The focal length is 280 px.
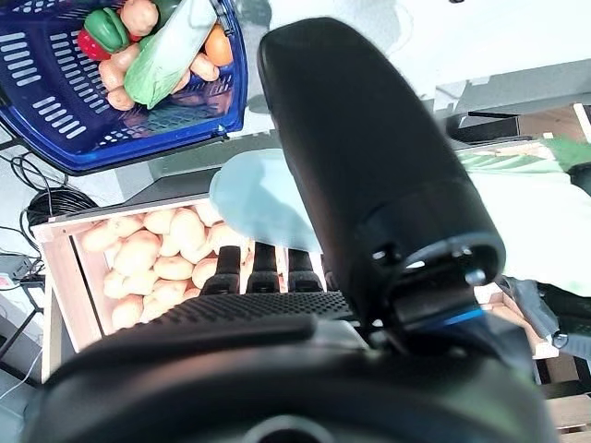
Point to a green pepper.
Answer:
[106, 28]

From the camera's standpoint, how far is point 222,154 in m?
0.830

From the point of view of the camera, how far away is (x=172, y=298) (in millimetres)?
532
